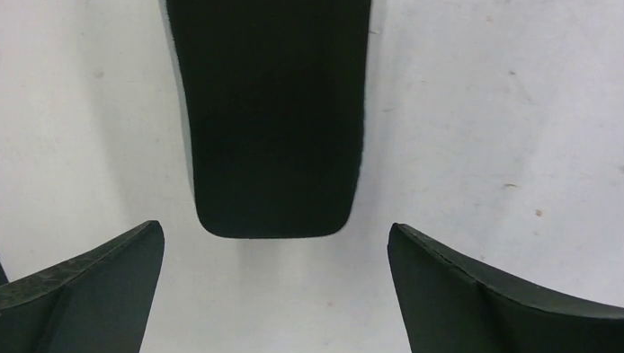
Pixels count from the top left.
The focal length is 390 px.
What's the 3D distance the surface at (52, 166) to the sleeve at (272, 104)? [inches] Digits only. 5.2
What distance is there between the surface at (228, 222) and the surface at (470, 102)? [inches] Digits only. 5.7
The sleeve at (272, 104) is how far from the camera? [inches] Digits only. 7.5
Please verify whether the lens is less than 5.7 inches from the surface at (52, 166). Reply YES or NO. NO
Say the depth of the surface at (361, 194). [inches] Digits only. 8.9
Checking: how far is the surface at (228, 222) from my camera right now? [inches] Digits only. 9.0
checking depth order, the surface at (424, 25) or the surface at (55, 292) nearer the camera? surface at (55, 292)
